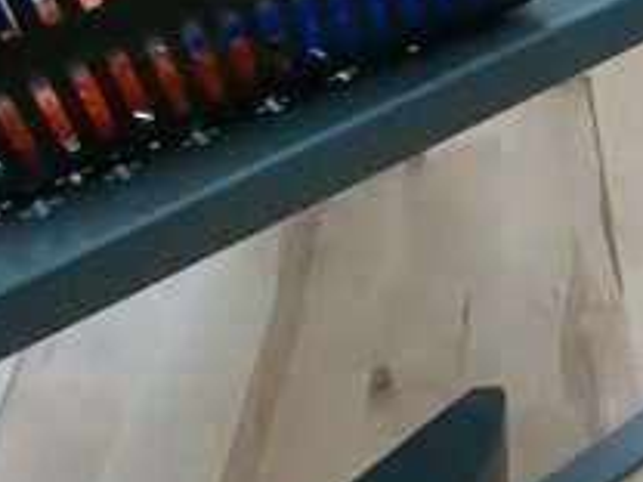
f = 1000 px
**Question:** What is the distance between the camera and the surface at <69, 47>? A rough figure will do.
**Answer:** 0.18 meters

**Question:** Note to self: check how much farther the surface at <533, 174> is from the camera than the surface at <576, 1>. A rough figure will do.
**Answer:** 0.19 meters

**Question:** which one closer to camera, the surface at <106, 319> or the surface at <159, 149>?
**Answer:** The surface at <159, 149>

**Question:** Could you estimate how far the surface at <511, 81> is from the camera? A rough figure will do.
**Answer:** 0.20 meters

**Question:** Please report the distance between the lens and the surface at <146, 100>. A rough figure will do.
**Answer:** 0.19 meters

**Question:** need distance the surface at <146, 100> to the surface at <576, 1>
A rough figure will do.
**Answer:** 0.09 meters

